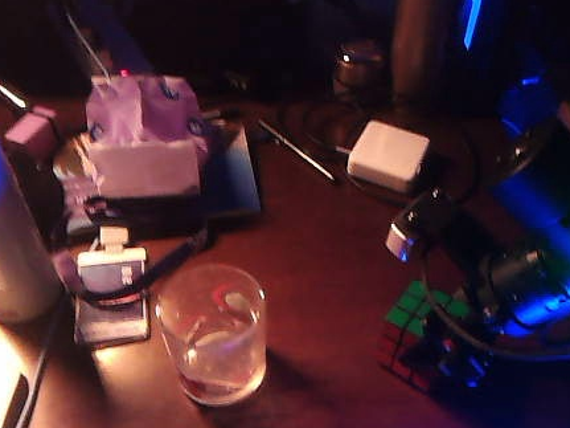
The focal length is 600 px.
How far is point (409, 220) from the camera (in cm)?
45.3
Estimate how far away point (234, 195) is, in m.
0.651
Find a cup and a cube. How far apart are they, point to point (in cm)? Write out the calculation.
Cup: pixel (210, 349), depth ≈ 44.4 cm
Cube: pixel (410, 335), depth ≈ 48.1 cm
Offset across the image ≈ 15.1 cm
Depth offset = 48.1 − 44.4 = 3.7 cm
Total distance = √(offset across the image² + depth offset²) = √(15.1² + 3.7²) = 15.5 cm
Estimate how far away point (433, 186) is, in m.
0.695
